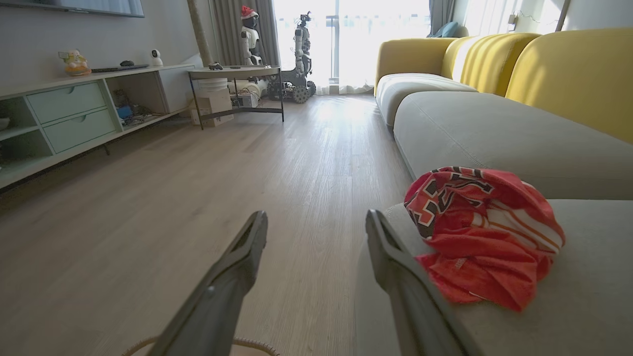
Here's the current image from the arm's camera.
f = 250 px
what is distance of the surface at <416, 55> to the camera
Looks like 261.5 cm.

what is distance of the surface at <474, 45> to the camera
Looks like 191.5 cm.

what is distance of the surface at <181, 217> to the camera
Looks like 105.2 cm.

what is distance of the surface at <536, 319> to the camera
Looks like 23.7 cm.

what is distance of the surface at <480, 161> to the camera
Looks like 64.4 cm.

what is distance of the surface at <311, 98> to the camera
Looks like 358.9 cm.

